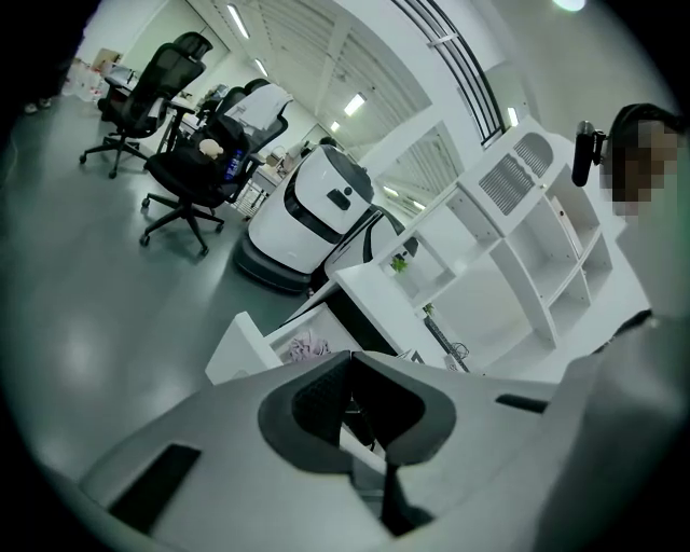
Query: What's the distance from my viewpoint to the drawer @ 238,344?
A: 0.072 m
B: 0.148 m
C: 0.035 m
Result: B
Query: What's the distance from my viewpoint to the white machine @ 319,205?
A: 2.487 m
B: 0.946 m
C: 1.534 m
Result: B
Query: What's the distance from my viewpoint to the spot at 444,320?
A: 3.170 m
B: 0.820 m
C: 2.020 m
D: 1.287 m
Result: B
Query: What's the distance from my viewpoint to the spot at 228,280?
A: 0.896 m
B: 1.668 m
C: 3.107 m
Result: A
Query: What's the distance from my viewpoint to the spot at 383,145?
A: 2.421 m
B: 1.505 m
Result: B
